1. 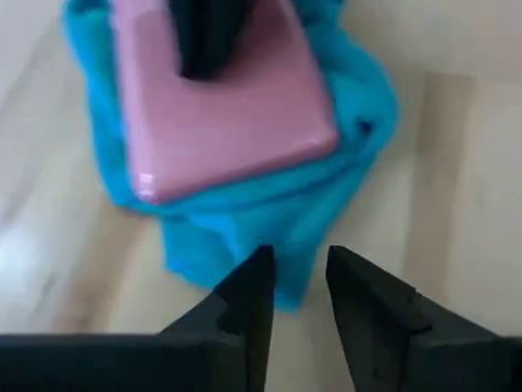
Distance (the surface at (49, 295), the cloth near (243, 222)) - 7.8 cm
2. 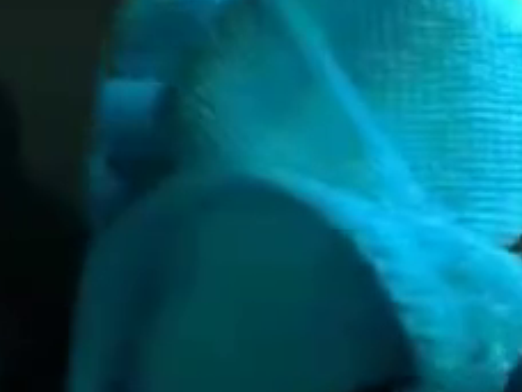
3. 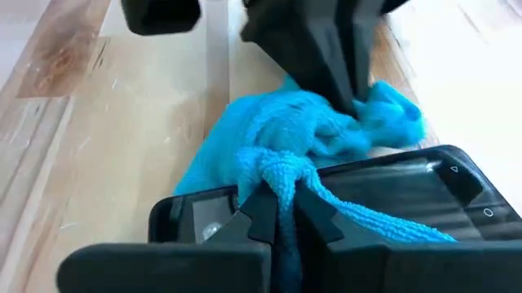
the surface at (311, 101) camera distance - 13.7 cm
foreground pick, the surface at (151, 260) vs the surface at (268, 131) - the surface at (151, 260)
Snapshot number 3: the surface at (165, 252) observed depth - 3.5 cm
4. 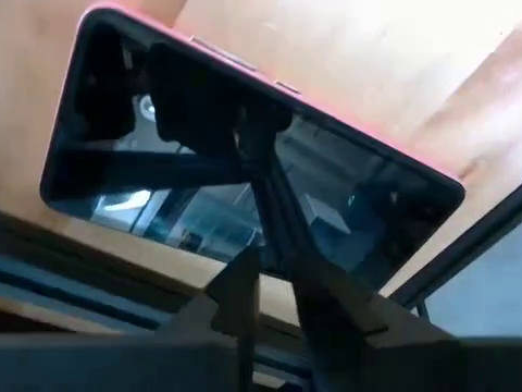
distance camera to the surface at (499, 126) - 14.9 cm
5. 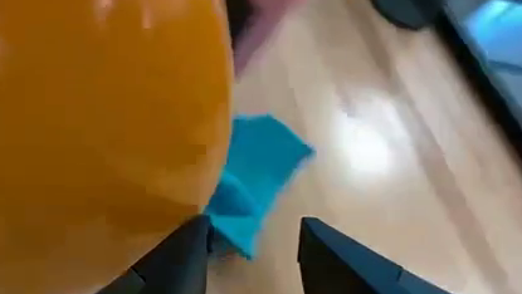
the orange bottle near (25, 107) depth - 7.8 cm
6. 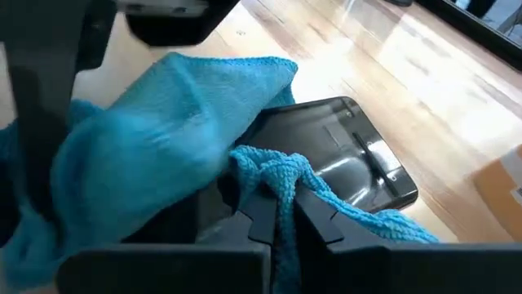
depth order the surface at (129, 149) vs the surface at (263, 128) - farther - the surface at (263, 128)
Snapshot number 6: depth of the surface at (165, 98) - 8.9 cm
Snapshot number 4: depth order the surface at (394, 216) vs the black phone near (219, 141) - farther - the surface at (394, 216)
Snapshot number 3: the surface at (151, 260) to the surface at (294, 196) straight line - 5.9 cm
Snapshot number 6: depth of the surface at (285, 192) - 8.8 cm
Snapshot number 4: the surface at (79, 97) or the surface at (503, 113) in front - the surface at (79, 97)
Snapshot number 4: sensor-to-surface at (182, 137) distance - 12.5 cm
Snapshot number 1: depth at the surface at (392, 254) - 12.2 cm
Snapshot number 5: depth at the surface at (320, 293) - 8.9 cm
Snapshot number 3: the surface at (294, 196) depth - 8.7 cm
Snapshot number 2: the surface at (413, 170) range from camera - 9.4 cm
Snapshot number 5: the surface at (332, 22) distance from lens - 44.5 cm
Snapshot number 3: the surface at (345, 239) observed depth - 6.0 cm
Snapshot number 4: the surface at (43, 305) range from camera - 14.5 cm
